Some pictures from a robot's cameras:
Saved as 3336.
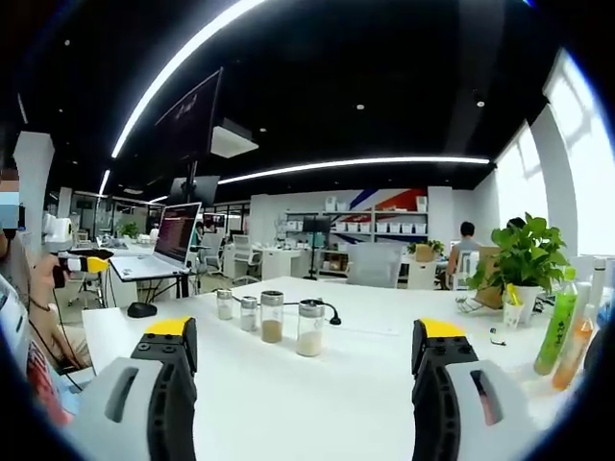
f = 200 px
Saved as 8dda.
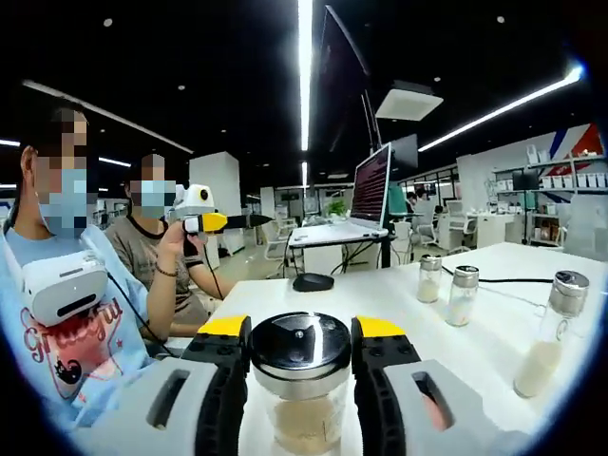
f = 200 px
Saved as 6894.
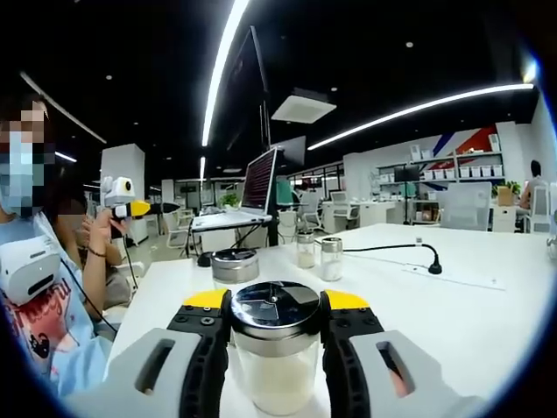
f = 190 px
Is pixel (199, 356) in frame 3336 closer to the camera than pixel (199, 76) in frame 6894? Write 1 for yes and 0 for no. 1
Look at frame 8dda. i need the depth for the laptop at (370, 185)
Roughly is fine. 2 feet.
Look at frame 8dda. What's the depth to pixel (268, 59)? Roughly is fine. 5 feet.
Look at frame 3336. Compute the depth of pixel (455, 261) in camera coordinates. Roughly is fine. 6 feet.
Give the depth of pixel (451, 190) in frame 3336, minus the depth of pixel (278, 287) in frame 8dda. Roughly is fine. 12 feet.
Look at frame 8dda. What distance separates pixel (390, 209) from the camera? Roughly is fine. 6 feet.
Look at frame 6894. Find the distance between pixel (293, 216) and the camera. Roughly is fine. 8 feet.
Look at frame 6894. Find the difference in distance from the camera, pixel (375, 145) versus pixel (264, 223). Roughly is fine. 13 feet.
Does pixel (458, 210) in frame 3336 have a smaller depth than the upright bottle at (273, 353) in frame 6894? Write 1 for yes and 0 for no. 0
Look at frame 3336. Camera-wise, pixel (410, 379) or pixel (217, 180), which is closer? Pixel (410, 379).
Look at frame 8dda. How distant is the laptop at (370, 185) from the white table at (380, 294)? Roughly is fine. 1 foot.
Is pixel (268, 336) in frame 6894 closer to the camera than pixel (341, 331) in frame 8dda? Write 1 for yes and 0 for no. 1
